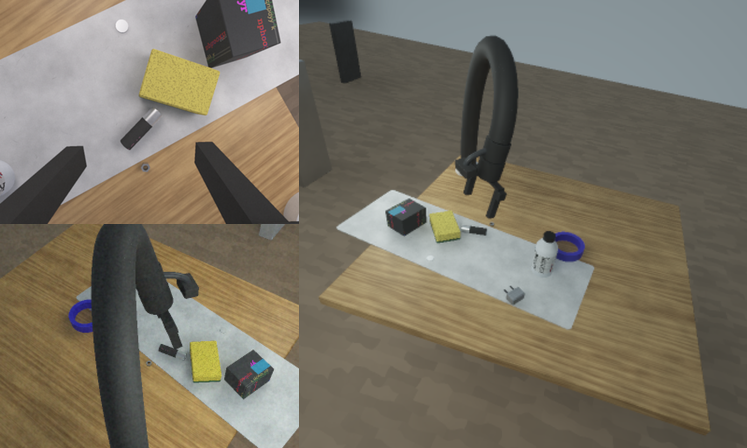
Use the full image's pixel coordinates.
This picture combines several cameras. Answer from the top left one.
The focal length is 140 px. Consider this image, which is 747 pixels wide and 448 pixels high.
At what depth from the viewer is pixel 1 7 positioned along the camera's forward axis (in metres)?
0.187

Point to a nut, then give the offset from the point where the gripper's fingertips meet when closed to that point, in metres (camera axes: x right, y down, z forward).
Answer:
(146, 168), offset (0.003, 0.056, 0.104)

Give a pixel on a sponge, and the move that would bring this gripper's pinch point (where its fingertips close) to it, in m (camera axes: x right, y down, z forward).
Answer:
(179, 83), offset (0.049, -0.075, 0.071)

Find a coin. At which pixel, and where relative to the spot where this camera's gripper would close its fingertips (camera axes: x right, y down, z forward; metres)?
(122, 26), offset (-0.032, -0.162, 0.085)

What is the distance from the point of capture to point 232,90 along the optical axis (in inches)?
8.79

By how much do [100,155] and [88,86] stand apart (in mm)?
106

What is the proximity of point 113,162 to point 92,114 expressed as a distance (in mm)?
82

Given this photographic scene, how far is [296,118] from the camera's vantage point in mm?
942

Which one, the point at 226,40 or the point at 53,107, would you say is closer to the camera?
the point at 226,40

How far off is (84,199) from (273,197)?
0.333m

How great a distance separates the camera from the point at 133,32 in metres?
0.203

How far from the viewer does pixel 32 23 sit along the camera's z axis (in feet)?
0.629

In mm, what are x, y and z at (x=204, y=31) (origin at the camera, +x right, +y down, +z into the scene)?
(81, -119, 198)

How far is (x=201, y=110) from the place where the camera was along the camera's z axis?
19.1cm

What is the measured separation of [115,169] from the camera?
21.3cm

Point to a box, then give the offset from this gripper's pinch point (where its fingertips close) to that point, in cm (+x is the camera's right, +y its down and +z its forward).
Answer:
(236, 29), offset (11.1, -13.4, 4.6)

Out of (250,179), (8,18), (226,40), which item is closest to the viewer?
(226,40)

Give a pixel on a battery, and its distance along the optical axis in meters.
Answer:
[141,128], 0.192 meters

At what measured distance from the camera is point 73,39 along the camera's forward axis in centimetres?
19.5

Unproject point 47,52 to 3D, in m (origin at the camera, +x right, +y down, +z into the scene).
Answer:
(-0.146, -0.086, 0.193)

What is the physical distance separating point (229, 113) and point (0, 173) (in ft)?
1.148

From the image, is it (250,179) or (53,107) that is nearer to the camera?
(53,107)
